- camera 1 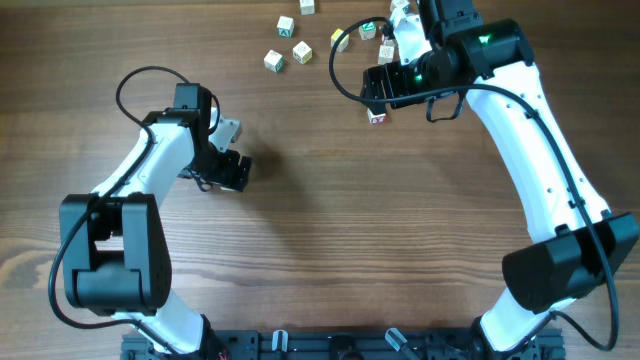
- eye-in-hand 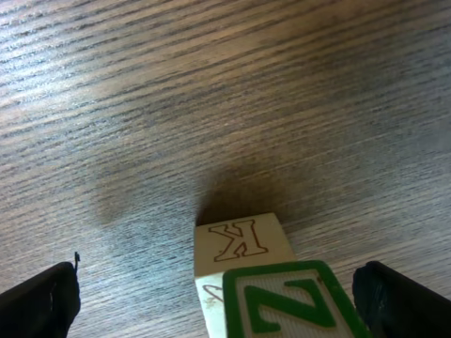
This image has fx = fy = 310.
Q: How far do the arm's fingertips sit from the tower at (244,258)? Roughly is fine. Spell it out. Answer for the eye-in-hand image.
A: one centimetre
